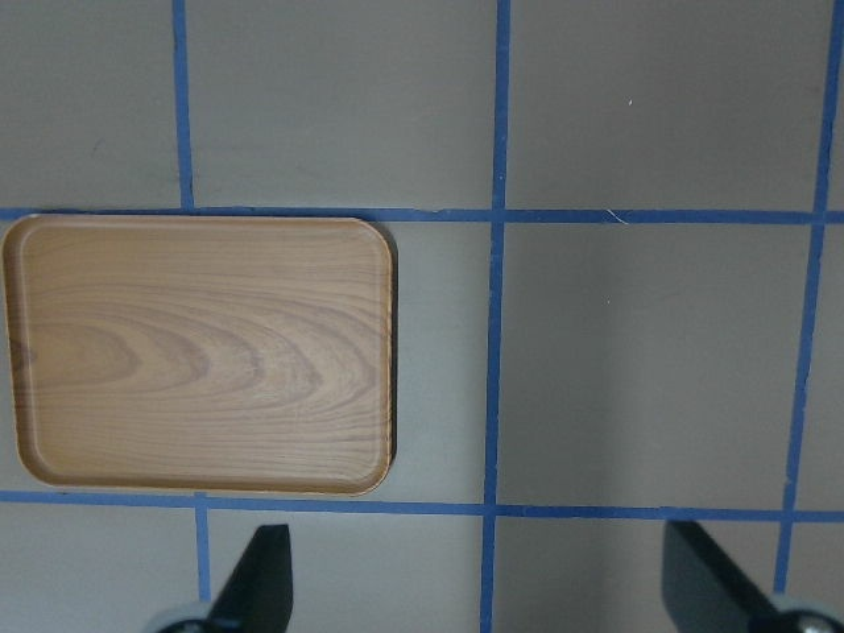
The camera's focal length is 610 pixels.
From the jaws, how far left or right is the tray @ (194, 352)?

20.2 centimeters to the left

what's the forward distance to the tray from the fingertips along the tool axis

33.4 centimeters

